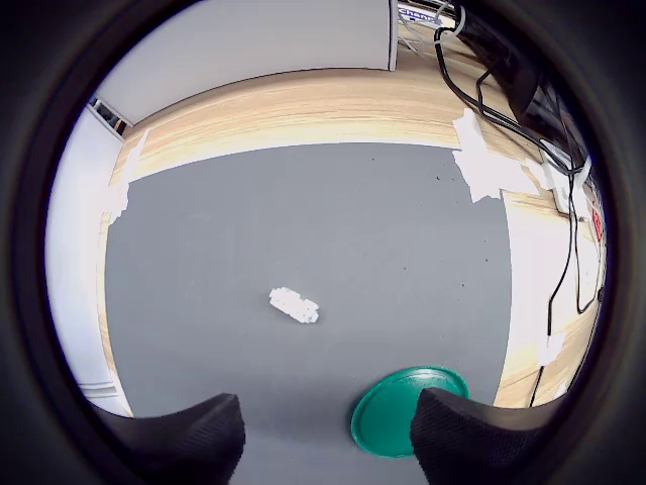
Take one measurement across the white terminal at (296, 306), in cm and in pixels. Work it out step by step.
Physical size: about 3.2 cm
Edge pixels: (270, 291), (317, 318)
Apparent size = sqrt((317 - 270)^2 + (318 - 291)^2) = 54 px
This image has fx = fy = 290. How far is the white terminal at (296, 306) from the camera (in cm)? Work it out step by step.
Distance = focal length * physical size / apparent size = 290 * 3.2 / 54 = 17.2 cm
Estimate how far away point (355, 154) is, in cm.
19.4
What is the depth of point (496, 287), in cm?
16.4
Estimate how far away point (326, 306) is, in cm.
17.7
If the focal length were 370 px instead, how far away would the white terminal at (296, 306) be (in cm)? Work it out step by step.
Distance = focal length * physical size / apparent size = 370 * 3.2 / 54 = 21.9 cm
